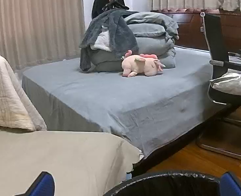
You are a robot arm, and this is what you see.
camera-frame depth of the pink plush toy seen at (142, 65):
1.4 m.
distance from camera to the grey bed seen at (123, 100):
1.0 m.
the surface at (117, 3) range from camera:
2.9 m.
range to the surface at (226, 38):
2.2 m.
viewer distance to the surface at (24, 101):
0.7 m.
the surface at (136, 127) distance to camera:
1.0 m.
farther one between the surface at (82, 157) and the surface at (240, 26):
The surface at (240, 26).
